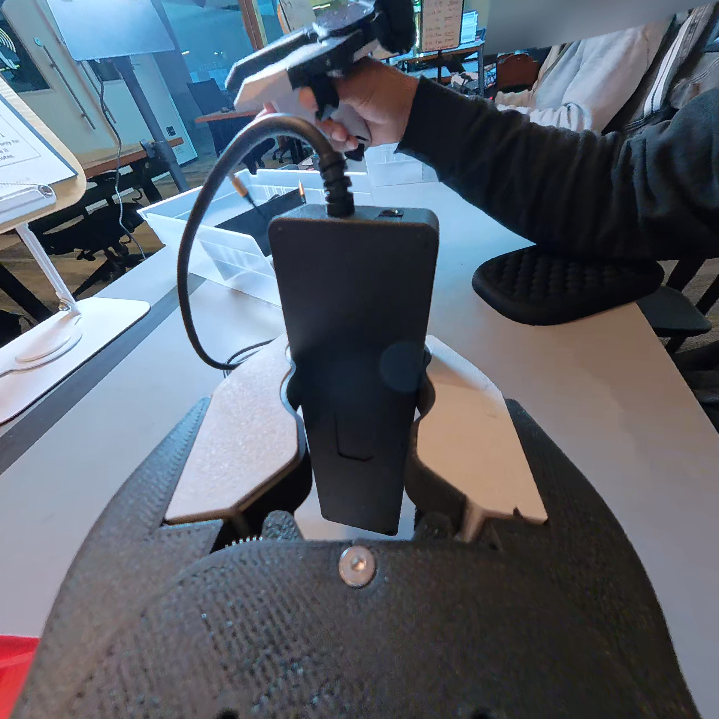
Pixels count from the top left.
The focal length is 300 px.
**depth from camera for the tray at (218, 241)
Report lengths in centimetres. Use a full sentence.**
In this image, the depth of the tray at (218, 241) is roughly 36.5 centimetres.

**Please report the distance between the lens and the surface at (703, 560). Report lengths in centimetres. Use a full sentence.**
Seen from the camera, the surface at (703, 560) lies at a depth of 16.2 centimetres.

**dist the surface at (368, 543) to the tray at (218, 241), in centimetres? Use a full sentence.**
The estimated distance from the tray at (218, 241) to the surface at (368, 543) is 39.7 centimetres.

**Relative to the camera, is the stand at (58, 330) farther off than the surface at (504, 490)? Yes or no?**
yes

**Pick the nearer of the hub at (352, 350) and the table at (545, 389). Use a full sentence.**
Of the hub at (352, 350) and the table at (545, 389), the one in front from the camera's view is the hub.

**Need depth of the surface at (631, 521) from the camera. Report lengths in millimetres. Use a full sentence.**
The surface at (631, 521) sits 179 millimetres from the camera.

